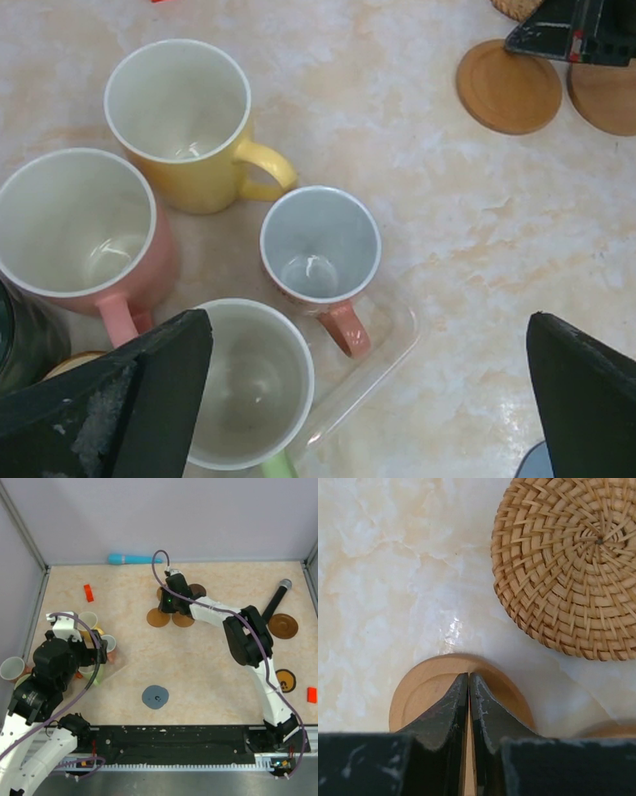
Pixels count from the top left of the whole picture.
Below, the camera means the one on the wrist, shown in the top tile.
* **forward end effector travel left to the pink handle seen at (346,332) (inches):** 3.6
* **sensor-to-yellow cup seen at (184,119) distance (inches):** 15.5
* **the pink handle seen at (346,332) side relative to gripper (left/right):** left
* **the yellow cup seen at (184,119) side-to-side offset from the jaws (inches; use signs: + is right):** -5.0
